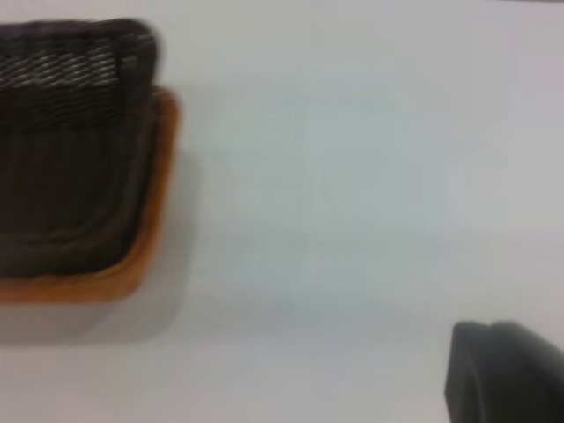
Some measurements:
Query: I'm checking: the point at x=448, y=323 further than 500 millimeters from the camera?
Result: No
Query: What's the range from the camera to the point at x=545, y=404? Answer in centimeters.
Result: About 9.2 centimeters
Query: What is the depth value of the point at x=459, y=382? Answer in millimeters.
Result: About 119 millimeters
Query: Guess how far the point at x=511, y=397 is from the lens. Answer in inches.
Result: About 3.6 inches
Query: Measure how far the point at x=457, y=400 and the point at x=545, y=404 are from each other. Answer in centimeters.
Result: About 2.9 centimeters
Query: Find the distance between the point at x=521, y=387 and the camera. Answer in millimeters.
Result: About 96 millimeters
